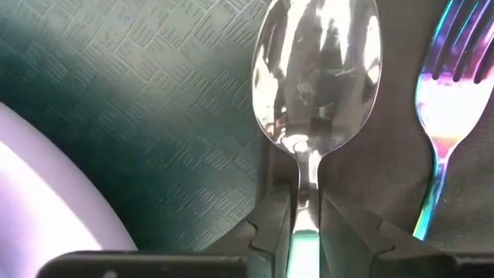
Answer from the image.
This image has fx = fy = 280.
With x counting up from the image's left edge, would assigning the rainbow-tinted fork at column 448, row 102's x to the teal-handled spoon at column 318, row 71 by mistake give an x that is too large or too small? Too large.
To slide the rainbow-tinted fork at column 448, row 102 toward the teal-handled spoon at column 318, row 71, which way should I push it, right or left, from the camera's view? Left.
